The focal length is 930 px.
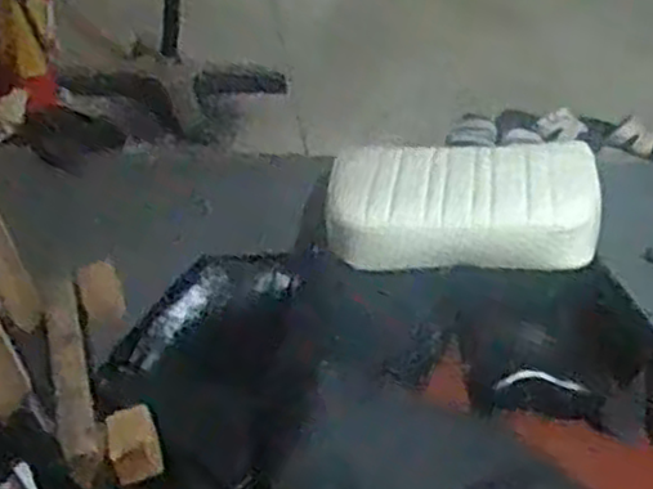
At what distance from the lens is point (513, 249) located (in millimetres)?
1446

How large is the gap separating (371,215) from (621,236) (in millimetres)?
548

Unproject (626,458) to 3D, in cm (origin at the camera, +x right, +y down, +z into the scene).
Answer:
(41.0, 29.3, 127.7)

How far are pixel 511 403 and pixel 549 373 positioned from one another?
0.074m

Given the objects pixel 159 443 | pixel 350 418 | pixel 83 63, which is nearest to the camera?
pixel 159 443

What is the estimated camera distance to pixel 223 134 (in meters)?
2.199

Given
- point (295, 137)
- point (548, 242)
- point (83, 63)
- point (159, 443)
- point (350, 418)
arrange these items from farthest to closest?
1. point (83, 63)
2. point (295, 137)
3. point (548, 242)
4. point (350, 418)
5. point (159, 443)

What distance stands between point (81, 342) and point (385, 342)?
0.438 metres

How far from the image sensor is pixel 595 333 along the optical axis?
4.524 feet

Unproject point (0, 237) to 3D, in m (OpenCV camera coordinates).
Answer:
(-0.484, -0.010, 1.381)

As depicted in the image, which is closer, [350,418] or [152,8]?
[350,418]

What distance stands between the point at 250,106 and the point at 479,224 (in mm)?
925

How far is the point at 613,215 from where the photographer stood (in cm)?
181.6

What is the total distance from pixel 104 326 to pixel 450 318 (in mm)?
512

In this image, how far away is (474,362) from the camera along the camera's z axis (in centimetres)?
137.5

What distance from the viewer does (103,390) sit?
113.7 cm

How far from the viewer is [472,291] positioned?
1.436 m

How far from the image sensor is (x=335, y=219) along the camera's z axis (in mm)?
1559

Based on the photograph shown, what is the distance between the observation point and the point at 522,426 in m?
1.305

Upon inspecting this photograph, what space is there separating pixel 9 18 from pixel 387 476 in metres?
1.698

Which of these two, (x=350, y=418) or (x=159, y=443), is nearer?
(x=159, y=443)

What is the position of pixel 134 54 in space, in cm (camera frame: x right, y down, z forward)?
(-56.2, -55.6, 273.1)

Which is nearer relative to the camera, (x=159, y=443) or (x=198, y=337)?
(x=159, y=443)
